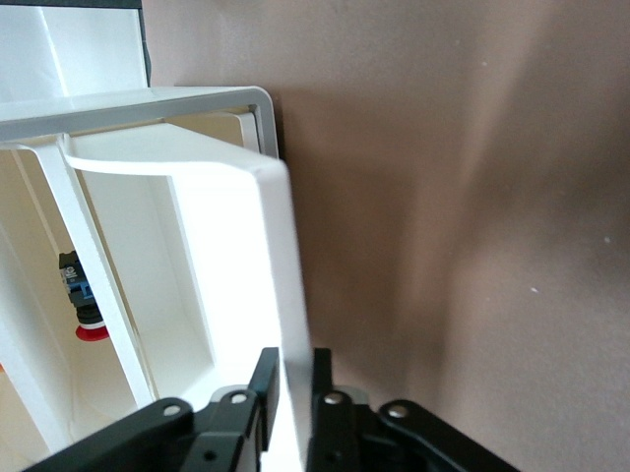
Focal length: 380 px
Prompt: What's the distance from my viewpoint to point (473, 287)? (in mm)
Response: I'd estimate 182 millimetres.

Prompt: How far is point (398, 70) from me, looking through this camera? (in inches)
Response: Depth: 7.4 inches.

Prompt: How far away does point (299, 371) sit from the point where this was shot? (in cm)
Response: It's about 14.8 centimetres away.

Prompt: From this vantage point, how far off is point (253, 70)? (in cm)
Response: 32.1 centimetres, roughly.

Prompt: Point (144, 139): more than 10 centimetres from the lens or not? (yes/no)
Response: yes

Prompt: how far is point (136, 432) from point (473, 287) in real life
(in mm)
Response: Approximately 150 millimetres.

